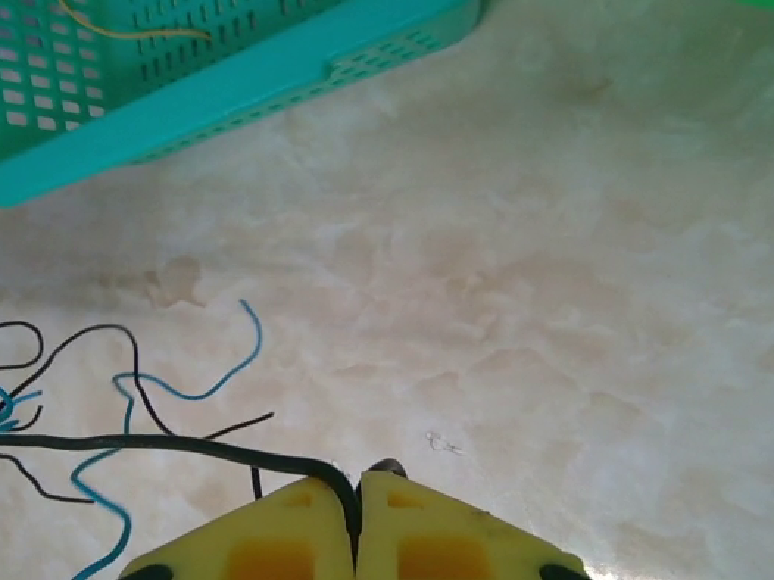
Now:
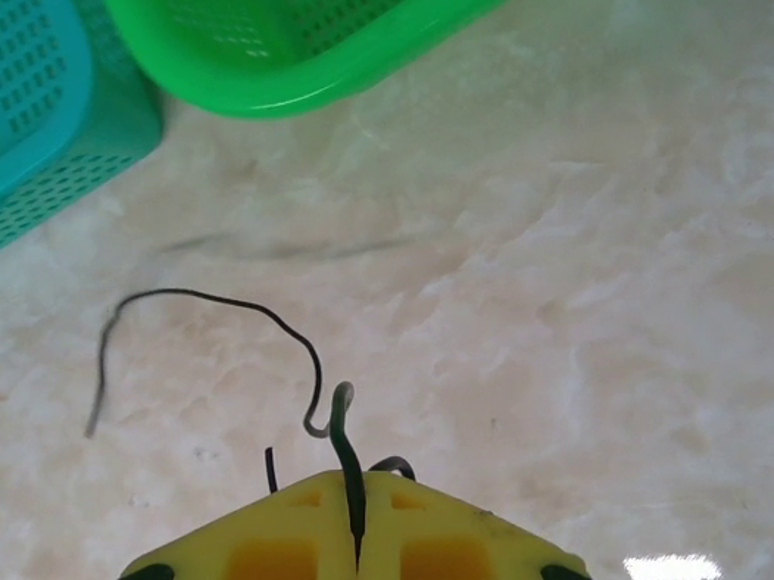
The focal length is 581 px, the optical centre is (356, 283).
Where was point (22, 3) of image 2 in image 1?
out of view
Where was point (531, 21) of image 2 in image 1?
out of view
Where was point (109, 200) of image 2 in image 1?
[382, 95]
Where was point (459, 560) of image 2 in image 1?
on the gripper
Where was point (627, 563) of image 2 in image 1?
out of view
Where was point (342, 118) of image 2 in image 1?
[772, 40]
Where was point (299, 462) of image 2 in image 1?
[568, 491]
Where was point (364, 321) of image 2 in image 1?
[721, 339]
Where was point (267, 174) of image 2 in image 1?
[623, 102]
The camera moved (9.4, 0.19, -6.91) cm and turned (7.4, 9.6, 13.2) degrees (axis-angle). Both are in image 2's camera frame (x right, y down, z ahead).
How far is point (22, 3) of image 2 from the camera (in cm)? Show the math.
Match in image 1: out of view, so can't triangulate
Depth ≈ 34.2 cm
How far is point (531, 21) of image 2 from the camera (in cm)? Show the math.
Match in image 1: out of view, so can't triangulate
Depth ≈ 26.9 cm
